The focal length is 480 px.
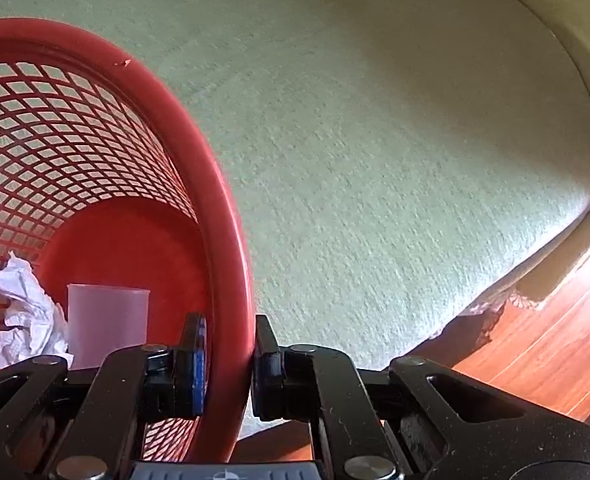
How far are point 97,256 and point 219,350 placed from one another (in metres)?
0.19

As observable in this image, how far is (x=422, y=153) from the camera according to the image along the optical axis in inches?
14.20

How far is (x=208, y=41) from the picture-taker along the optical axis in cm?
37.3

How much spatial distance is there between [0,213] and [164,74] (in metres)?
0.19

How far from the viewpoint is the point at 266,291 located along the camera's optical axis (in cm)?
32.8

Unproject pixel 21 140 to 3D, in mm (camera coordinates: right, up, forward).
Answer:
(-117, 42, 185)

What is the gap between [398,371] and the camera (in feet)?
0.29

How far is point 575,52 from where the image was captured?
0.40 m

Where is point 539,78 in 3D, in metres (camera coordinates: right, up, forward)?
(0.229, 0.141, 0.394)

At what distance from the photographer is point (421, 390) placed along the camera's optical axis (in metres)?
0.08

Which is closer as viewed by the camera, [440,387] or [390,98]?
[440,387]

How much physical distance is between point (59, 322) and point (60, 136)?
0.12 metres

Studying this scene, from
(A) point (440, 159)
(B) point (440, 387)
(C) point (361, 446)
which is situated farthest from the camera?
(A) point (440, 159)

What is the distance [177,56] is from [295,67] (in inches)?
3.75

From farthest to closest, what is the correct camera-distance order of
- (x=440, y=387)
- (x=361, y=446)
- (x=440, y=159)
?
(x=440, y=159)
(x=440, y=387)
(x=361, y=446)

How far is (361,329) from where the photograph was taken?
335 millimetres

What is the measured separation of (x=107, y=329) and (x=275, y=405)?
17.2cm

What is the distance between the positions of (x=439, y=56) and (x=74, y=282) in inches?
13.09

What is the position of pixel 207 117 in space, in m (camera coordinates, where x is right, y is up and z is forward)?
(-0.065, 0.091, 0.354)

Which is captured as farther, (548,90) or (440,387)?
(548,90)

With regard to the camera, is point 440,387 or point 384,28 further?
point 384,28

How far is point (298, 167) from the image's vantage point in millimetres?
349

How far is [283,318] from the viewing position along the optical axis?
12.88 inches
